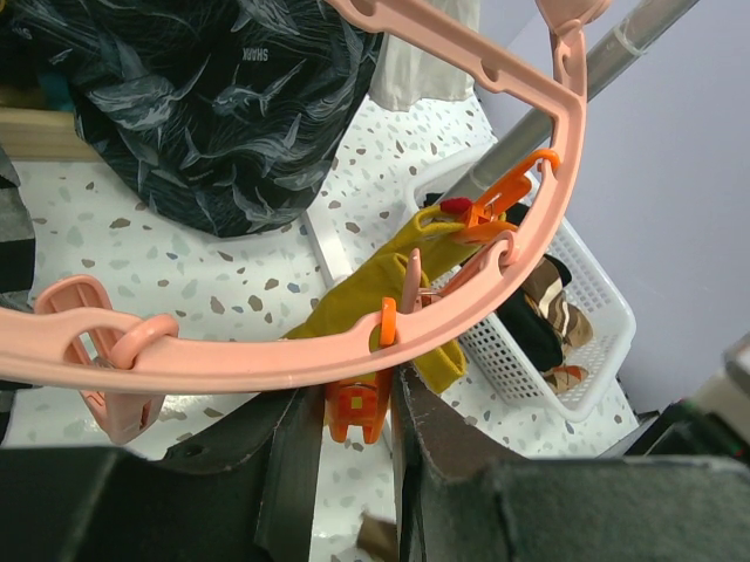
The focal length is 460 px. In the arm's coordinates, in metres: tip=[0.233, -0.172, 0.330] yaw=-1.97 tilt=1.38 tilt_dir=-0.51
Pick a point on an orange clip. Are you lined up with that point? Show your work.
Orange clip: pixel (358, 412)
Spot straight below the gripper: (356, 360)
Gap right in the image ≈ -0.003 m
Gap up in the image ≈ -0.019 m
Image right, in the arm's axes = (cos(yaw), sin(yaw)) = (cos(-1.97), sin(-1.97)) = (-0.389, -0.921)
Image up, in the arm's axes = (-sin(yaw), cos(yaw)) = (0.921, -0.389)
Move = gap right · image right + gap up · image up = -0.003 · (-0.389, -0.921) + (-0.019) · (0.921, -0.389) = (-0.016, 0.010) m
Target = tip + move = (0.233, -0.172) + (-0.016, 0.010) = (0.217, -0.162) m
Distance to move = √((-0.016)² + 0.010²) = 0.019 m
Lined up (within 0.02 m)? 0.019 < 0.02, so yes
